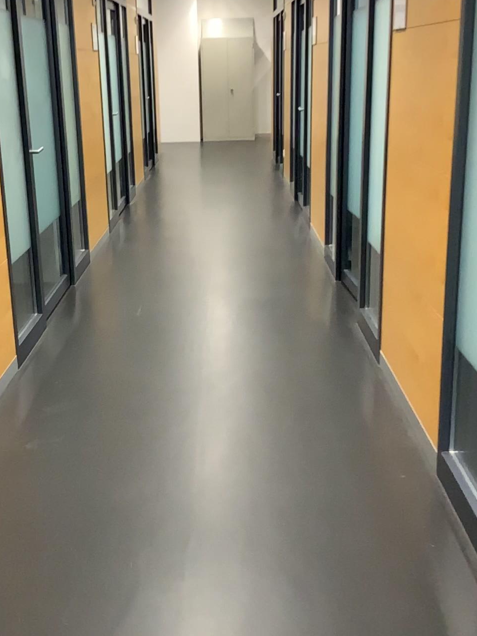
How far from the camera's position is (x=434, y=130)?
2.81m

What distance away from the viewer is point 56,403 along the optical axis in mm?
3547

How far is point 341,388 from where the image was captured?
3680 mm

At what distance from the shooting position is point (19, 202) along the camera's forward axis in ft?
13.2

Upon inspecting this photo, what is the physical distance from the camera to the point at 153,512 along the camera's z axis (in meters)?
2.70

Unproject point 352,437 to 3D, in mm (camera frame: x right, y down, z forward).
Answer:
(450, 473, 3209)

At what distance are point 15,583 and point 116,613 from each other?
1.12 feet

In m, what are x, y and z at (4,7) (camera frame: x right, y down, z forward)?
(-1.12, -1.48, 3.66)

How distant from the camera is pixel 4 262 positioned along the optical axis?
369 cm

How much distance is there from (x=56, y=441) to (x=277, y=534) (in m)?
1.07

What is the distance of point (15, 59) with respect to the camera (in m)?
3.89

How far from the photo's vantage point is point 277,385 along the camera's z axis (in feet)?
12.2

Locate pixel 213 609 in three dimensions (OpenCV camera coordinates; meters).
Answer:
(-0.07, 0.80, 2.24)

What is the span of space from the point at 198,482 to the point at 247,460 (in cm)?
24

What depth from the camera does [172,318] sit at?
461 centimetres

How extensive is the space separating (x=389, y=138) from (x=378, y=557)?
6.07 feet

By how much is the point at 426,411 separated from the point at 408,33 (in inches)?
58.8
